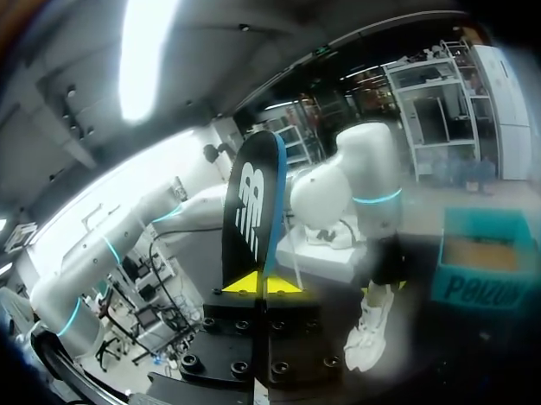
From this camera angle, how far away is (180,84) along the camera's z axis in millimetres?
2811

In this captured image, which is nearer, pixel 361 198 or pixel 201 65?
pixel 361 198

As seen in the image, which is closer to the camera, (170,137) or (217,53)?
(217,53)

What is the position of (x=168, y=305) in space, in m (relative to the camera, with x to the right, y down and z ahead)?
(-1.315, 1.330, 1.814)

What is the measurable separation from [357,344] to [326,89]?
451.7 centimetres

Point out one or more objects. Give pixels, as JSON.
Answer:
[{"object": "insole", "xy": [249, 205]}]

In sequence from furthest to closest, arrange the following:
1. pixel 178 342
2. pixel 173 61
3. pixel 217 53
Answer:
pixel 217 53, pixel 173 61, pixel 178 342

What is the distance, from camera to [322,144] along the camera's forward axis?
11.273 feet

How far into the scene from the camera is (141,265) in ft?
8.45

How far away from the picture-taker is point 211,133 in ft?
15.21

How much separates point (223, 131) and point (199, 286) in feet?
15.55

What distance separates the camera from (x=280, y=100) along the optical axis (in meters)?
4.09

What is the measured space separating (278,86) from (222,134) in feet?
6.79

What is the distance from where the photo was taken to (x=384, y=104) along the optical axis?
9.391 ft

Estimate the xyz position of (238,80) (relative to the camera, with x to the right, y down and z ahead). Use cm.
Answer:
(-72.7, -283.2, 350.8)

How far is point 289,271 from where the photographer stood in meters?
0.78

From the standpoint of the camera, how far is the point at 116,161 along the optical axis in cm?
304.9

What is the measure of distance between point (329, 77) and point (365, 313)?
4.45 metres
